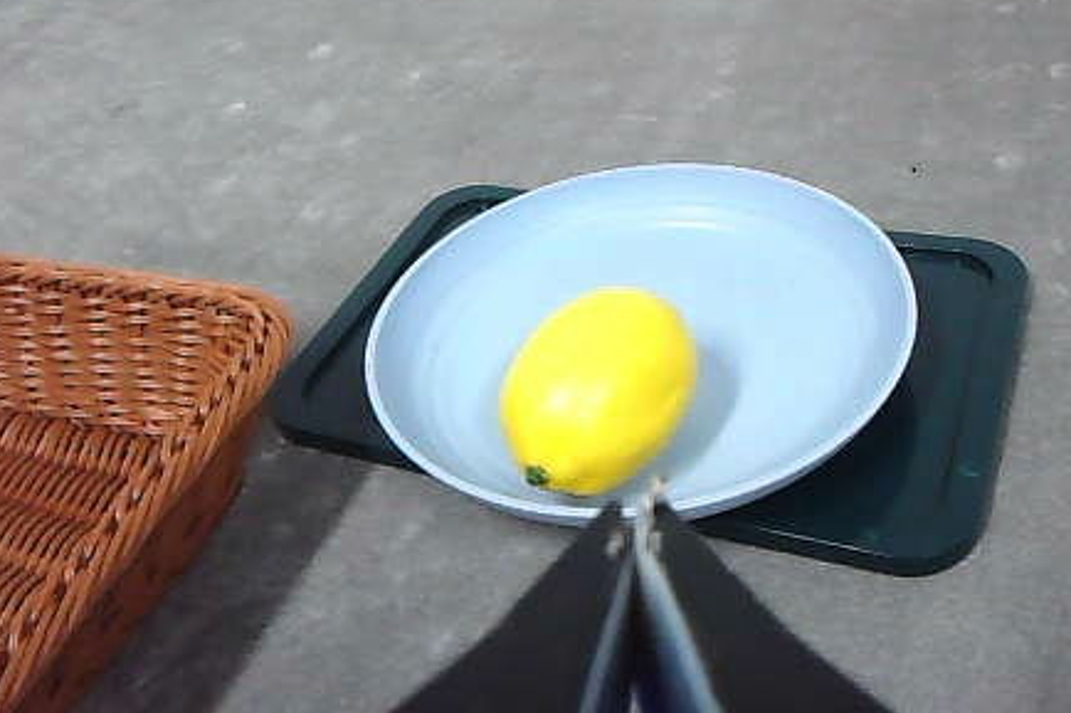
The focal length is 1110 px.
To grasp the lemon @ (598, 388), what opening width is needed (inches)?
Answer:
Approx. 2.8 inches.
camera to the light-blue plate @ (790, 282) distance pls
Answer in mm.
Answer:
Approx. 432 millimetres.
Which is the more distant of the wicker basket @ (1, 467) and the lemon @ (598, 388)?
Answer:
The wicker basket.
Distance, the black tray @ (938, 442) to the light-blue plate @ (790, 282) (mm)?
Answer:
Approx. 92 millimetres.
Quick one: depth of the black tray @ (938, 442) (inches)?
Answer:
Approx. 14.6 inches.
